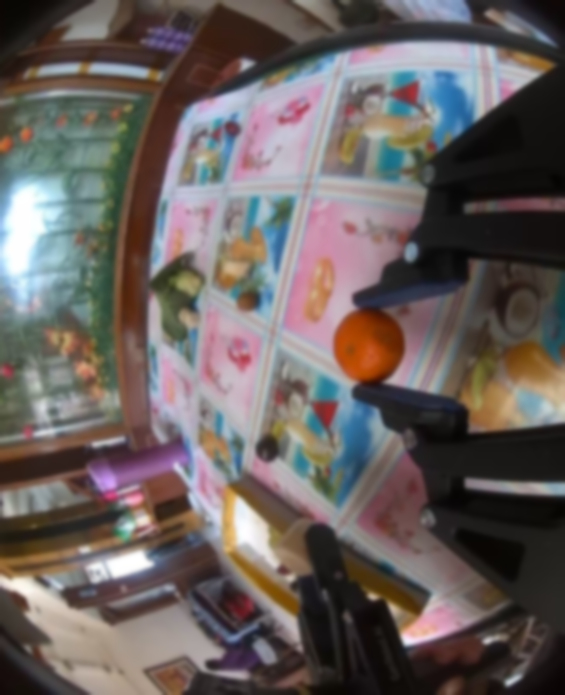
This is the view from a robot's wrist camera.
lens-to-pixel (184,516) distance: 1.80 m
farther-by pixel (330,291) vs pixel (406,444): 0.13 m
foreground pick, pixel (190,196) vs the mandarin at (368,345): the mandarin at (368,345)
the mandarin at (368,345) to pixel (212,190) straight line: 0.34 m
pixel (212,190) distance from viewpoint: 0.32 m
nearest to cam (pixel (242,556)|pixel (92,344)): pixel (242,556)
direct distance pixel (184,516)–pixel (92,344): 1.62 m
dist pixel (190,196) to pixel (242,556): 0.59 m
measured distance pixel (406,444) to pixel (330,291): 0.15 m
